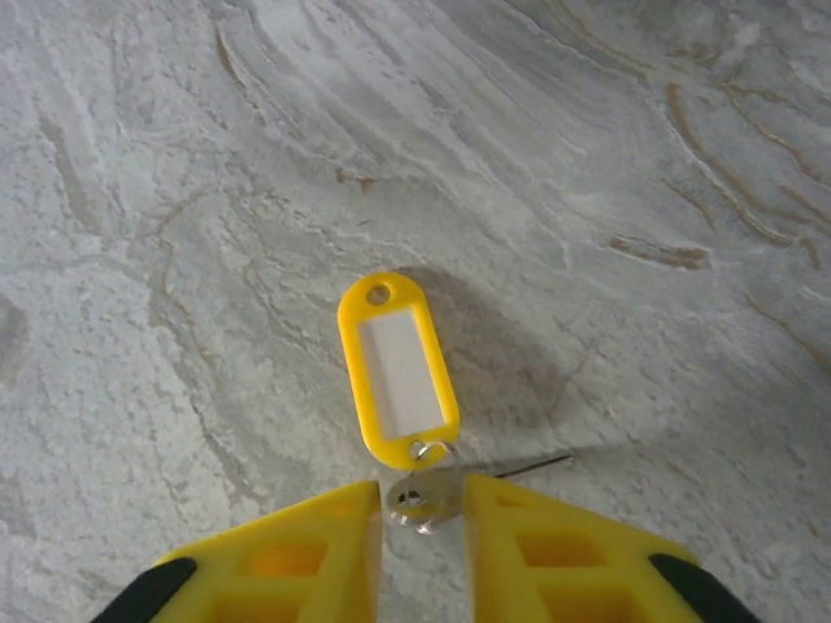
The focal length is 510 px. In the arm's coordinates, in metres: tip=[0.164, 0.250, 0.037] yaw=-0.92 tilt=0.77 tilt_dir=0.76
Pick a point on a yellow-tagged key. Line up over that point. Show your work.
Yellow-tagged key: at (422, 497)
Going straight down, the gripper lands at: (432, 499)
Offset right in the image ≈ -0.002 m
Offset up in the image ≈ 0.000 m
Image right, in the arm's axes = (cos(yaw), sin(yaw)) = (cos(-0.92), sin(-0.92)) = (0.606, -0.796)
Image up, in the arm's axes = (-sin(yaw), cos(yaw)) = (0.796, 0.606)
Move = offset right * image right + offset up * image up = -0.002 * (0.606, -0.796) + 0.000 * (0.796, 0.606) = (-0.001, 0.002) m
Target = tip + move = (0.164, 0.250) + (-0.001, 0.002) = (0.163, 0.252) m
Distance to move = sqrt((-0.001)^2 + 0.002^2) = 0.002 m
Lined up before the move (within 0.02 m)? 0.002 < 0.02, so yes
